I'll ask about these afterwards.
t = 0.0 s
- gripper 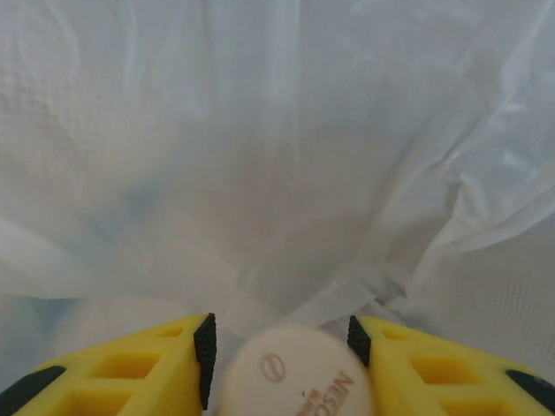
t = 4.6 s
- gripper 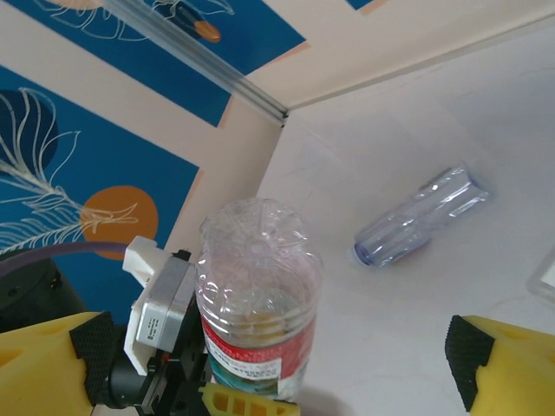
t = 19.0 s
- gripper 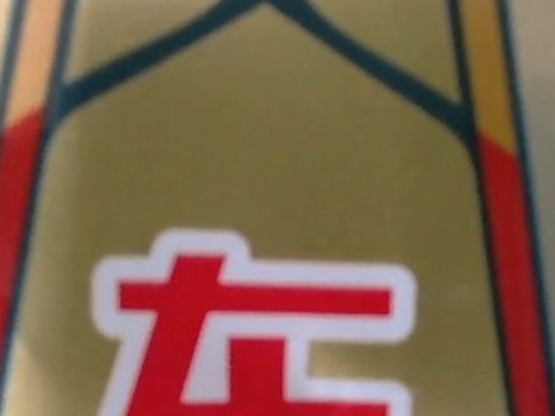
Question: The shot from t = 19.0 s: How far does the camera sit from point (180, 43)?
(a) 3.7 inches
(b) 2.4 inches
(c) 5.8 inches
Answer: b

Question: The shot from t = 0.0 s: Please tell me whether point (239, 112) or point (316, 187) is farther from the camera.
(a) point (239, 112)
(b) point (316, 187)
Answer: b

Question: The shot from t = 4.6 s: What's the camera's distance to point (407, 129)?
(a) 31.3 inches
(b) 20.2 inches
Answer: b

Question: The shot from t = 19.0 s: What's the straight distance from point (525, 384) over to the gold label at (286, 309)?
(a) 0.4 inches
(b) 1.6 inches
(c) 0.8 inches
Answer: c

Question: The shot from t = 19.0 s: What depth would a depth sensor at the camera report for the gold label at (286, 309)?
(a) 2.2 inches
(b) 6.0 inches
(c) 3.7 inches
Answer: a

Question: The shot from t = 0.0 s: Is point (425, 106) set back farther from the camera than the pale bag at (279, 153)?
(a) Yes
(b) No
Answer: b

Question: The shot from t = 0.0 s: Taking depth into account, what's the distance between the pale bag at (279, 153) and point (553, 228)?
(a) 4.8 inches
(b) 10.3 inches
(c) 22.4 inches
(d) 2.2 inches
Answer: a

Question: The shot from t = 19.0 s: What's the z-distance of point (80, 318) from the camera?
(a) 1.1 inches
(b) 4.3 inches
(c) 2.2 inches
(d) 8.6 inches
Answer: c

